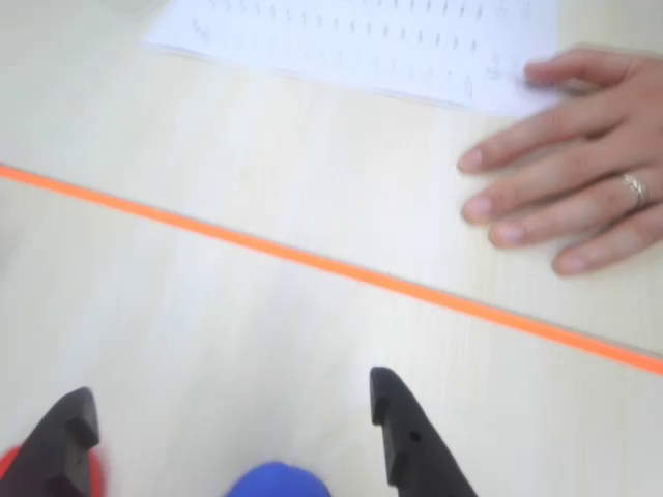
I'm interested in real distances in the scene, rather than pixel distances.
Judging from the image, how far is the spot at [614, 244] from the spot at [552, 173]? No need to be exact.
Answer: Straight line: 5 cm.
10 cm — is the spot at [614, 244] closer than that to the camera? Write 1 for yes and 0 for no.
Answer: 0
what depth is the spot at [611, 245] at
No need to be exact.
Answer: It's about 19 cm away.
